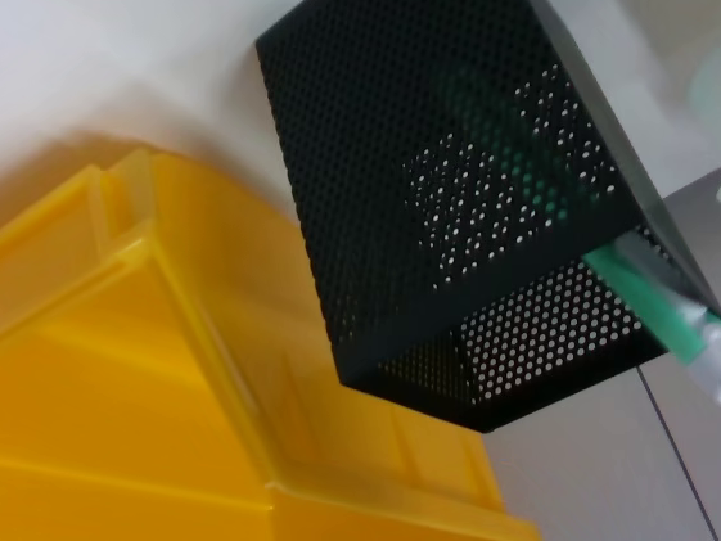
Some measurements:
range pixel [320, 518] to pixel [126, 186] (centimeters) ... 22
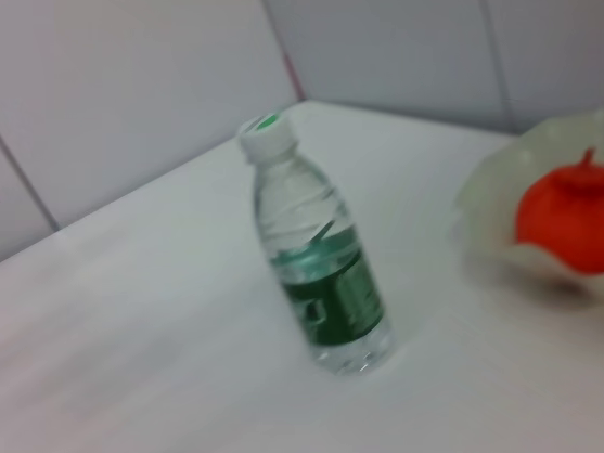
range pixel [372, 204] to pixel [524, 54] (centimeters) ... 20
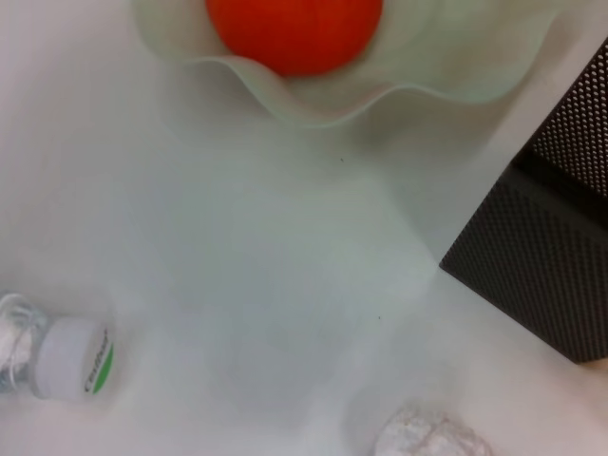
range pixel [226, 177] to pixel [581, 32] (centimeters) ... 19
